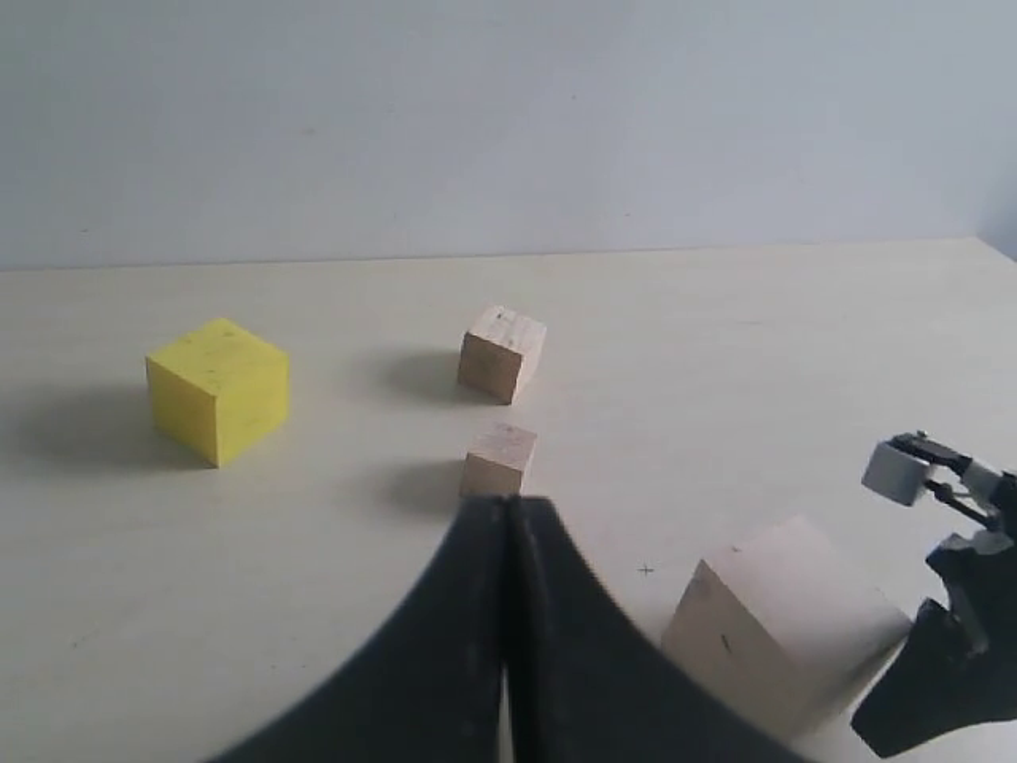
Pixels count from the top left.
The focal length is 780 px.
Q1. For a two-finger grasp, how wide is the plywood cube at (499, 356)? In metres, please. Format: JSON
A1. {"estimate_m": 0.061}

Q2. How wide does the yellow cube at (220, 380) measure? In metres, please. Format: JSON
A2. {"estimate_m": 0.095}

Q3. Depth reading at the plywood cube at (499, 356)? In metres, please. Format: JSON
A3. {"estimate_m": 0.580}

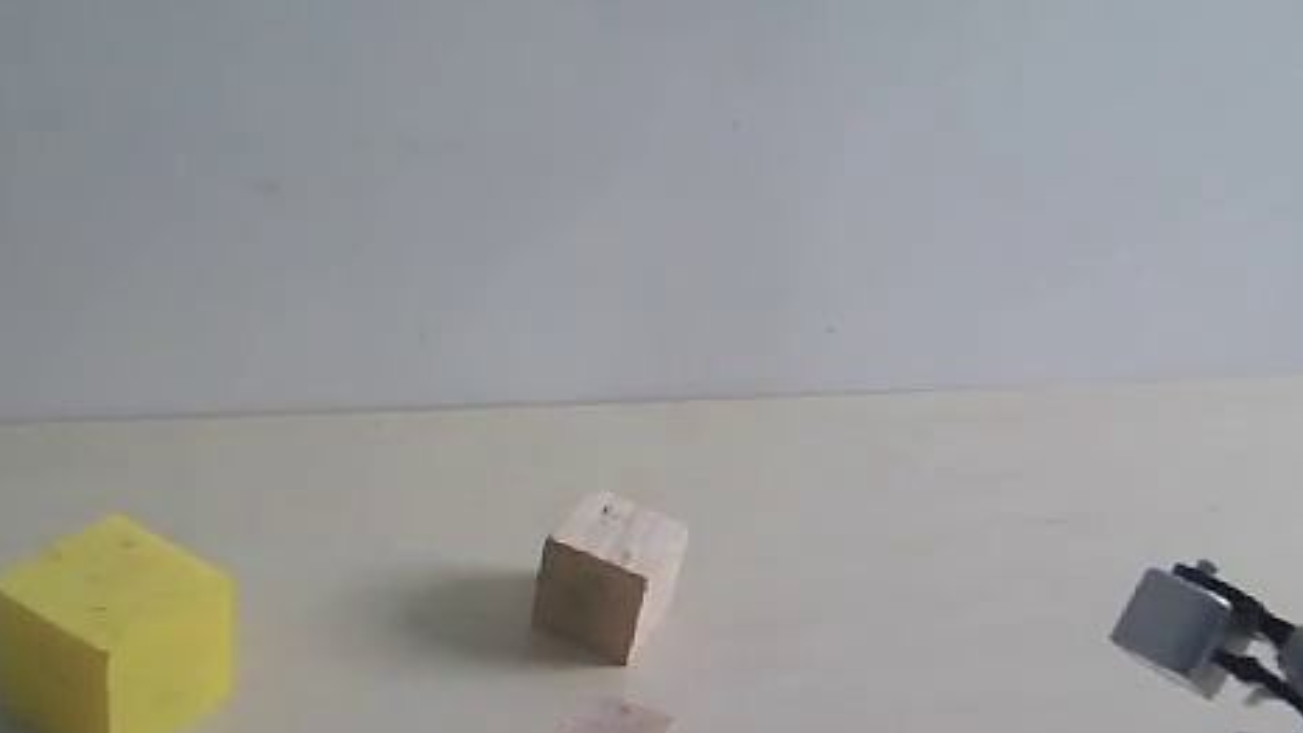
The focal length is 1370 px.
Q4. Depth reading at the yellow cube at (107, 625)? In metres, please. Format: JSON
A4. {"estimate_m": 0.476}

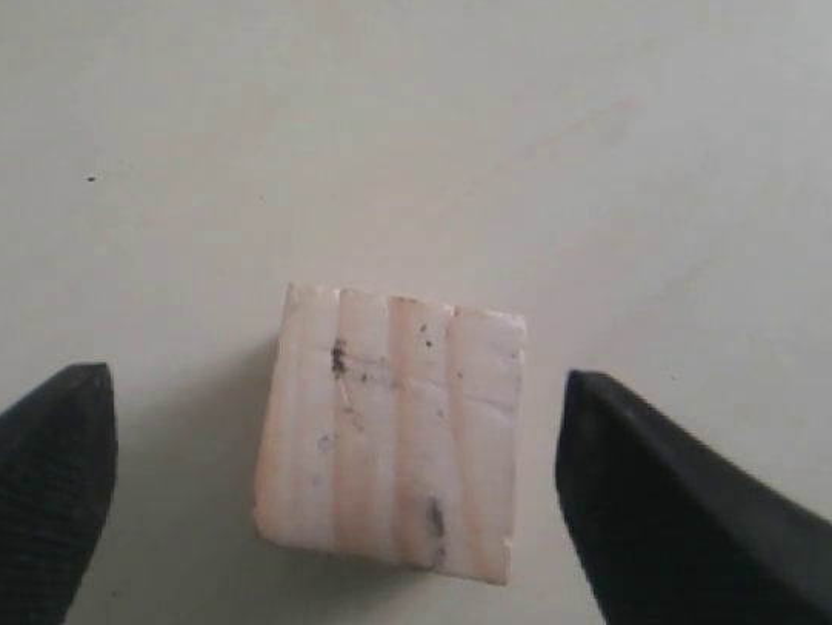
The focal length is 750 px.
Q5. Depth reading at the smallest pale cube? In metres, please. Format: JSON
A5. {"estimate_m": 0.146}

